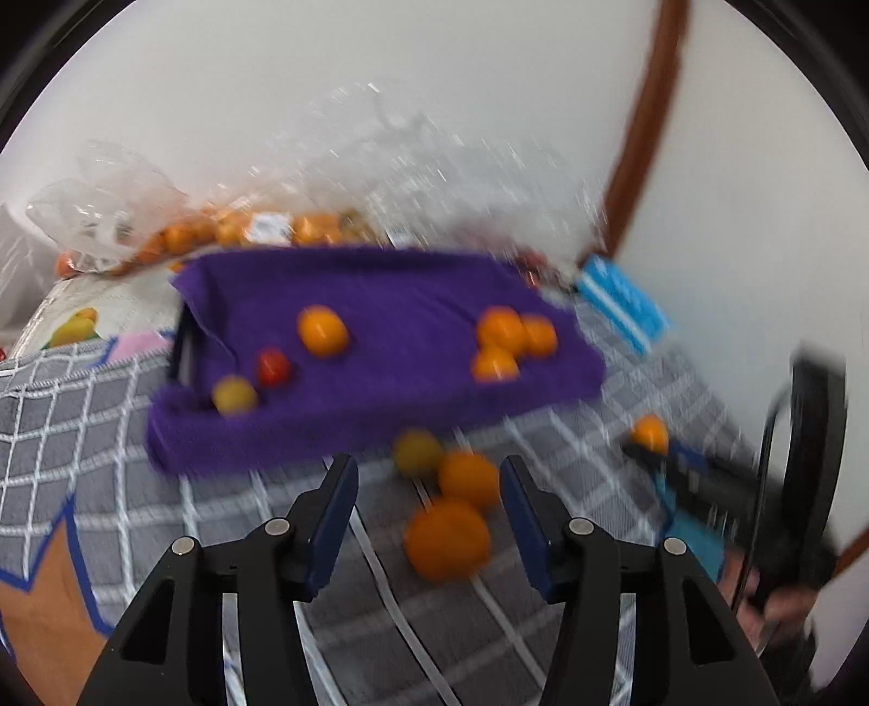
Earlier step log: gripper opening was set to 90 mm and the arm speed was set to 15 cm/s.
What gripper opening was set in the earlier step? The gripper opening was set to 90 mm.
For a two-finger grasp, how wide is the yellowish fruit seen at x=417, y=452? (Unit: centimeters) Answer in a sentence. The span of the yellowish fruit seen at x=417, y=452 from edge to edge is 2.7 cm.
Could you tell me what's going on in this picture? A black two-fingered gripper reaches toward round fruits on a gray and white checked cloth, in front of a purple cloth-lined container holding more fruit, while a hand holds another gripper at the right.
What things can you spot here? Orange fruits, yellowish-green fruits, a red fruit, purple cloth, checked tablecloth, clear plastic bags, a blue packet, black grippers, a hand
